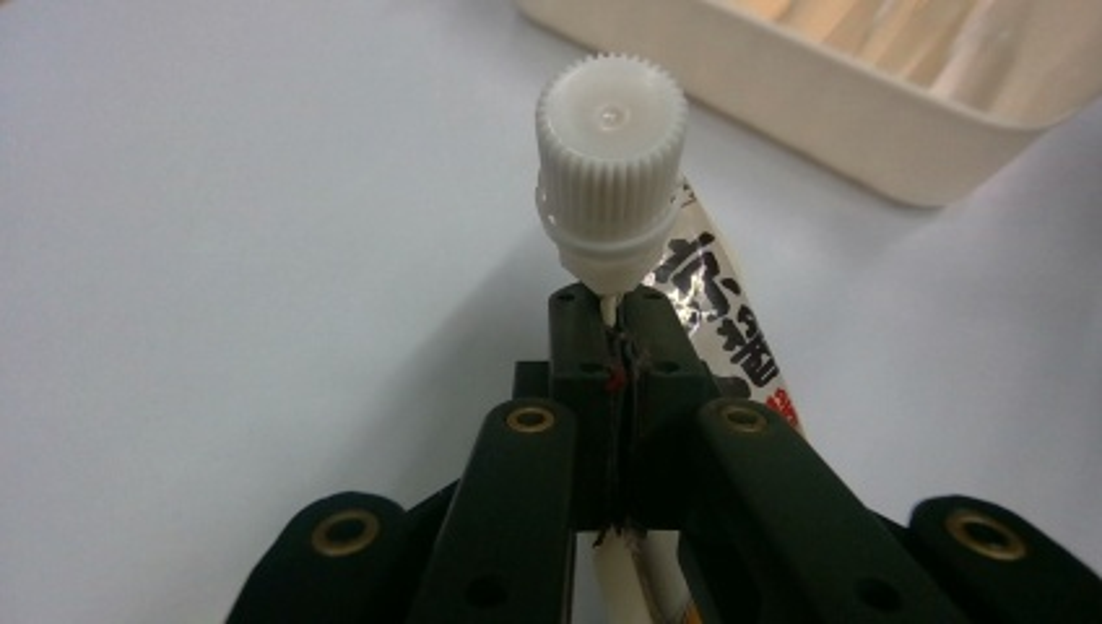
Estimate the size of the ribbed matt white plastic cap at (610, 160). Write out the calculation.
Real size ≈ 3.8 cm
Endpoints: (610, 55), (610, 295)
Size in pixels = 295 − 55 = 240 px
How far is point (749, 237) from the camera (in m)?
0.210
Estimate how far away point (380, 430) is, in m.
0.174
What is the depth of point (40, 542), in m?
0.158
